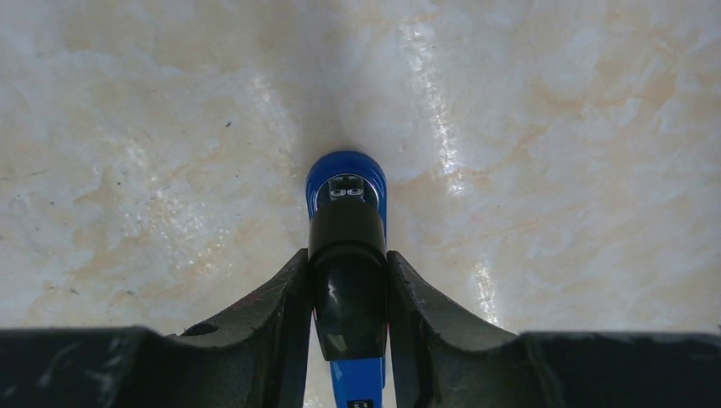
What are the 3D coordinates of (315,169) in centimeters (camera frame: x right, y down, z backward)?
(-2.0, -1.6, -16.1)

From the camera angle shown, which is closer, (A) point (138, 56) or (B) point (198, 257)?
(A) point (138, 56)

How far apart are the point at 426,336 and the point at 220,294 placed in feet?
0.52

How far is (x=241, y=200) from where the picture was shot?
17.4 centimetres

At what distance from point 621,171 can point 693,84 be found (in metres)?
0.04

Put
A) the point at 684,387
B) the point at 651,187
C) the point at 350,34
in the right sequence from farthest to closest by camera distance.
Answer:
the point at 651,187, the point at 350,34, the point at 684,387

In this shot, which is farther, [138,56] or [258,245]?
[258,245]

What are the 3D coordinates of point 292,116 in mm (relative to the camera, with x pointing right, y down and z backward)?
(-29, -39, -157)

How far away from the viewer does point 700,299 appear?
21.5cm

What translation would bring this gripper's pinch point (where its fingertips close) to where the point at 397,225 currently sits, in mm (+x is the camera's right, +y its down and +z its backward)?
(22, -11, -35)

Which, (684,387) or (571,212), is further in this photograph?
(571,212)

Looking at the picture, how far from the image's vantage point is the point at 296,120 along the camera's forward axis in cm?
15.8

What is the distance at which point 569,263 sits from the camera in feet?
0.65

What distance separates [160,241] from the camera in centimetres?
18.3

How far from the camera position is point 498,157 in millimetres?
170

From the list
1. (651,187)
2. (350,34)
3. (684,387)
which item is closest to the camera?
(684,387)

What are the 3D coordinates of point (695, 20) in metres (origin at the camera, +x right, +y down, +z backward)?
(0.134, -0.074, -0.146)

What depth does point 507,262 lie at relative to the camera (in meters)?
0.20

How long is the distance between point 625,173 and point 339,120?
140mm

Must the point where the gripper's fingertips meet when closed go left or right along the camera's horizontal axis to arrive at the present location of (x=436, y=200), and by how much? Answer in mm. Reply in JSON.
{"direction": "right", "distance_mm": 41}

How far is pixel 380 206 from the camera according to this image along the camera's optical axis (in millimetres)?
163

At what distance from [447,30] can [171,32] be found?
0.353ft

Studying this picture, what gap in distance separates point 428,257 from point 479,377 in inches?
5.80

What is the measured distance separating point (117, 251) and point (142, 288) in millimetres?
25

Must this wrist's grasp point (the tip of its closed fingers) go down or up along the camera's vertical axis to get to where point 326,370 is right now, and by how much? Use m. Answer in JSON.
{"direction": "down", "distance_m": 0.082}

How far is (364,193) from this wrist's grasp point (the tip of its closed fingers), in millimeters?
27

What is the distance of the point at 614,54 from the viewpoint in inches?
5.94
